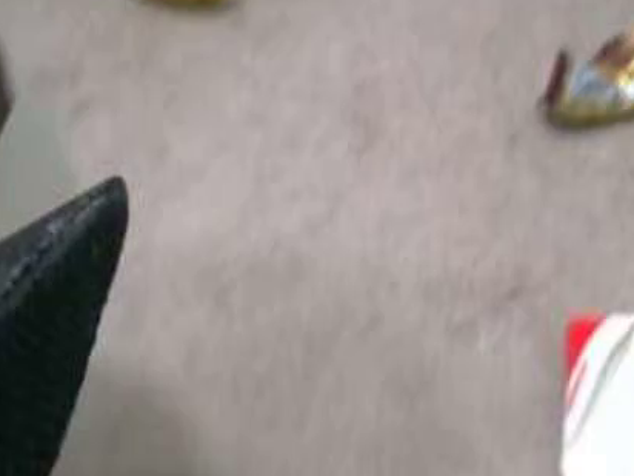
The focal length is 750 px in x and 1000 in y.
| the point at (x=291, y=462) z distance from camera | 17.4 inches |
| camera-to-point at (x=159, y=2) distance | 32.1 inches |
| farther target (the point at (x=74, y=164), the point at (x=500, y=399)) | The point at (x=74, y=164) |
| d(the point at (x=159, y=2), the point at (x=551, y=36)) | 16.4 inches |
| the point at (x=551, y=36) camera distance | 28.5 inches |
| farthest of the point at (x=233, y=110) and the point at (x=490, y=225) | The point at (x=233, y=110) |
